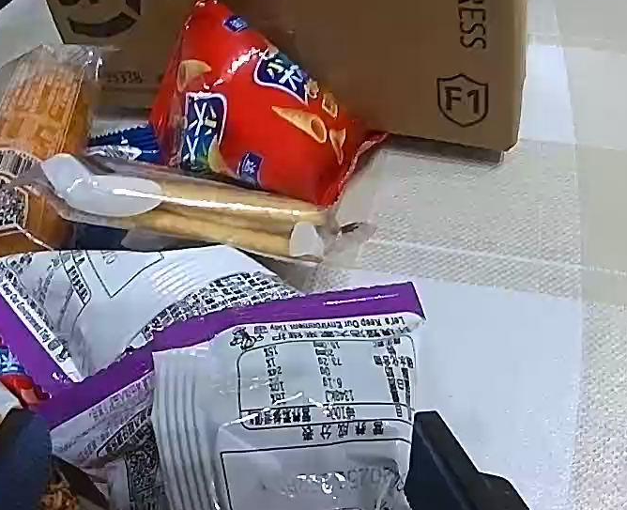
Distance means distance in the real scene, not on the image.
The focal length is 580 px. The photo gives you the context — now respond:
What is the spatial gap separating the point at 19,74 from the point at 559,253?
21.0cm

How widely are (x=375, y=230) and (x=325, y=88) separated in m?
0.06

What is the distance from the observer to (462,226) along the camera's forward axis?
0.640 feet

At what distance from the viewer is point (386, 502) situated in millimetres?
95

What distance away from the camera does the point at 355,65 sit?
208mm

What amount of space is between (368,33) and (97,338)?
0.456 feet

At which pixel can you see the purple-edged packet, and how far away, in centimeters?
(292, 471), 9.3 centimeters

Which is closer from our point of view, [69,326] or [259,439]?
[259,439]

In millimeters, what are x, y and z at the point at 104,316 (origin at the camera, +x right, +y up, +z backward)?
(-49, -14, -129)

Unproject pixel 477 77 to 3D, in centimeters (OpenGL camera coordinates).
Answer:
(5.9, 6.2, -19.3)

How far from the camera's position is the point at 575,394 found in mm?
147

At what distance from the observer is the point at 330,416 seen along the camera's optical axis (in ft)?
0.32

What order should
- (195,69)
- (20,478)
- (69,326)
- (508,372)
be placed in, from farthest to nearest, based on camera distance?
(195,69) > (508,372) > (69,326) > (20,478)

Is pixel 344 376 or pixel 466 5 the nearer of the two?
pixel 344 376

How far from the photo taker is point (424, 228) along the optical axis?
197 millimetres

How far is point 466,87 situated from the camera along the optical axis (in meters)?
0.20

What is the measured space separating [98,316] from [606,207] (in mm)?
173

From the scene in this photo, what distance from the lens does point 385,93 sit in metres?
0.21
